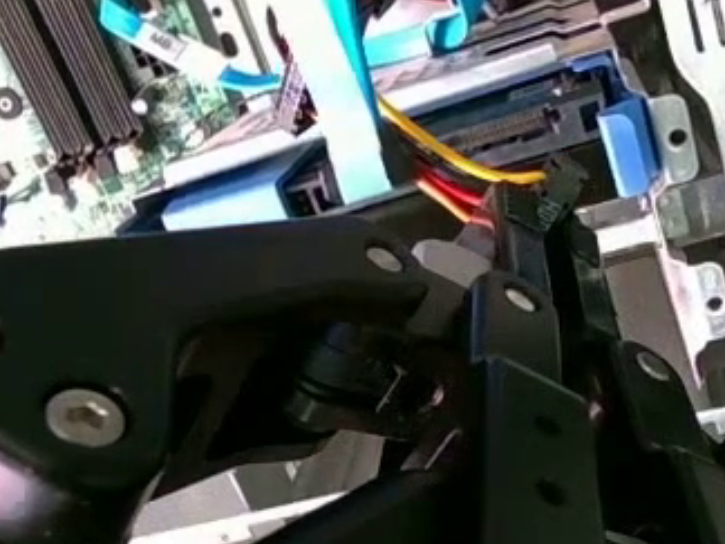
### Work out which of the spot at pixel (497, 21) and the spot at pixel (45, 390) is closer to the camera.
The spot at pixel (45, 390)

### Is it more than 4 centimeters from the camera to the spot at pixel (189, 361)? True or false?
True

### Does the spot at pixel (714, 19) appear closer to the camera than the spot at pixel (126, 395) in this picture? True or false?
False

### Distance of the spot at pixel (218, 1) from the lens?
Approx. 32.4 centimeters

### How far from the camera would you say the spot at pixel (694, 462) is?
Approx. 9.6 centimeters

